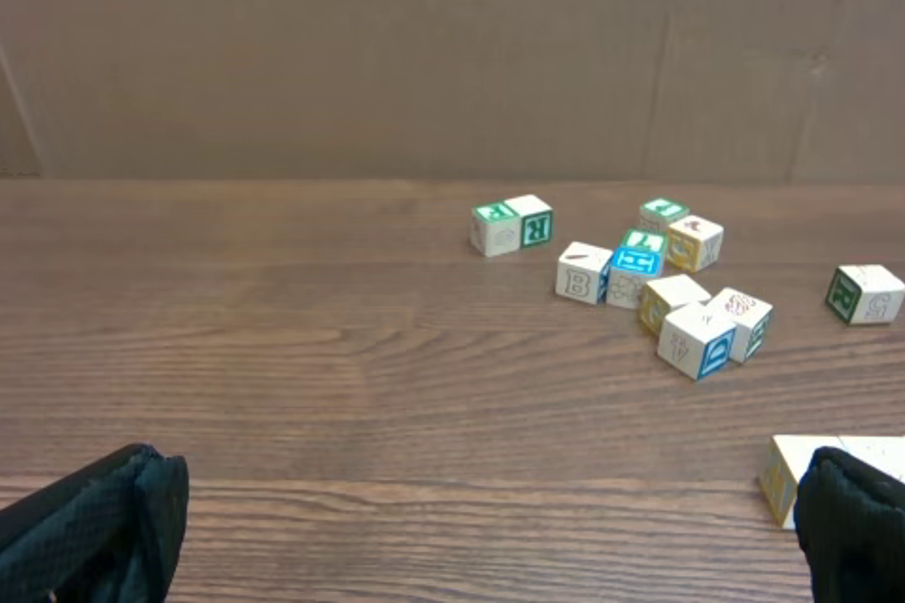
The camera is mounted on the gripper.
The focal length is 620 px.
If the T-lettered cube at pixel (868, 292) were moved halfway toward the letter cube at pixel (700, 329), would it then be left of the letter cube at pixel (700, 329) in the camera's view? No.
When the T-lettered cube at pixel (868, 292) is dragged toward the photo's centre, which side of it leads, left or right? Left.
